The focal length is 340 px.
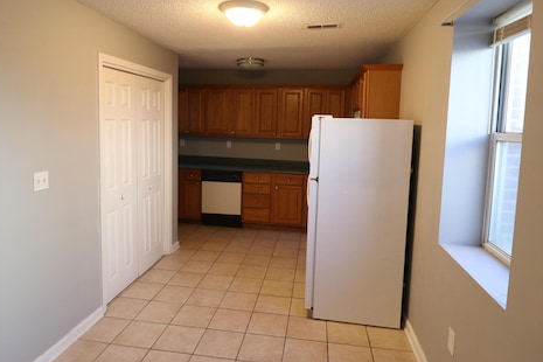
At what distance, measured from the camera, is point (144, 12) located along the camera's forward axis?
238 centimetres

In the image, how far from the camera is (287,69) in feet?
16.9

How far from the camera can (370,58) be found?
4.18 metres

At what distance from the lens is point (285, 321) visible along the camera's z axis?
2.80m

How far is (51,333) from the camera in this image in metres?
2.26

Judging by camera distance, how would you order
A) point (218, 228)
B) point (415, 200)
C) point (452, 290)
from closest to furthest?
1. point (452, 290)
2. point (415, 200)
3. point (218, 228)

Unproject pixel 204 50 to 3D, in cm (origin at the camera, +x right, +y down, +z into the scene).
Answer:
(-76, -150, 377)

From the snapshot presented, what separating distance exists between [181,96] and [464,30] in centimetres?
432

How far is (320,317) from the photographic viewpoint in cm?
284

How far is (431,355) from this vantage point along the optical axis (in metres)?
2.16

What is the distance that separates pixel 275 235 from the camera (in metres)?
4.91

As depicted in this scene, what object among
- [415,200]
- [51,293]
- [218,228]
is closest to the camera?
[51,293]

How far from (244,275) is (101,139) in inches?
76.1

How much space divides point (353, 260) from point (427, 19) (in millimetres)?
1843

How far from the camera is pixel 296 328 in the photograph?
271cm

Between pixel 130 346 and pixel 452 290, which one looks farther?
pixel 130 346

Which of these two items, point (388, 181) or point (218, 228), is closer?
point (388, 181)

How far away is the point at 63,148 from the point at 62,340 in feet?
4.22

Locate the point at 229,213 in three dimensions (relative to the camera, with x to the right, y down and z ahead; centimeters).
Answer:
(-63, 46, 510)

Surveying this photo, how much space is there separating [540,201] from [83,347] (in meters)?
2.72

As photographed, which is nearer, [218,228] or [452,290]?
[452,290]

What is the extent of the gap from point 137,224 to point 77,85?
59.8 inches

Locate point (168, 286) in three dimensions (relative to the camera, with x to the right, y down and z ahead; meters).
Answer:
(-0.97, 0.98, 3.28)
